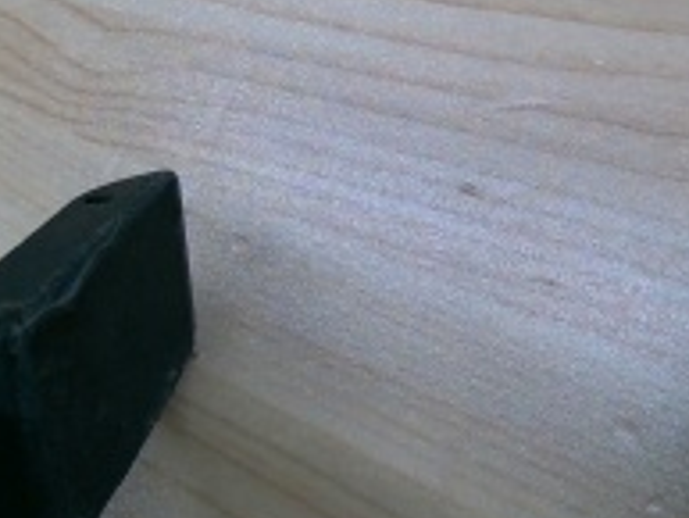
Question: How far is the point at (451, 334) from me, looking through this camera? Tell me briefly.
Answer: The depth of the point at (451, 334) is 10.2 centimetres.

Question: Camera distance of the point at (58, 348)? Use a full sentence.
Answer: Measured from the camera, the point at (58, 348) is 6.3 centimetres away.

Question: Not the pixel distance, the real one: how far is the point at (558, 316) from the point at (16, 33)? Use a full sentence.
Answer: A straight line from the point at (558, 316) to the point at (16, 33) would be 9.5 centimetres long.

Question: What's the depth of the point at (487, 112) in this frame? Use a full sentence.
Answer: The distance between the lens and the point at (487, 112) is 11.3 centimetres.

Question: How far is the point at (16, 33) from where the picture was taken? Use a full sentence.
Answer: Relative to the camera, the point at (16, 33) sits at a depth of 12.7 centimetres.

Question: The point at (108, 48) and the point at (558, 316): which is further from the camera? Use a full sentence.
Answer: Comparing the point at (108, 48) with the point at (558, 316), the object at greater depth is the point at (108, 48).

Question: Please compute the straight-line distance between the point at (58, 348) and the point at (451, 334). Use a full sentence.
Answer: A straight line from the point at (58, 348) to the point at (451, 334) would be 5.3 centimetres long.

